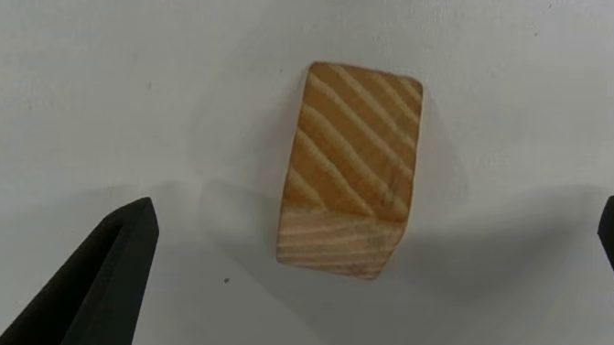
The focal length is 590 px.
**Question:** Is pixel (369, 280) at a shallower depth than the triangular building block at (348, 170)? Write 1 for yes and 0 for no.
**Answer:** 0

**Question:** Length of the straight line joining pixel (478, 222) and pixel (247, 234)? Roughly is fine. Reply in plain English.
**Answer:** 2 inches

**Question:** Work out how far pixel (247, 234) is from the camera's viewpoint. Roughly is fine. Reply in plain English.
**Answer:** It's about 6 inches away.

**Question:** From the camera, how far is pixel (234, 170)? Roughly is fine. Reply in plain English.
**Answer:** 5 inches.

**Question:** Depth of pixel (265, 117) from the viewer? Roughly is fine. Reply in plain English.
**Answer:** Roughly 5 inches.

**Question:** I want to know how far pixel (255, 309) is from the camera. Roughly is fine. Reply in plain English.
**Answer:** Roughly 6 inches from the viewpoint.

**Question:** Estimate how far from the lens pixel (145, 311) is. Roughly is fine. Reply in plain English.
**Answer:** Roughly 6 inches from the viewpoint.

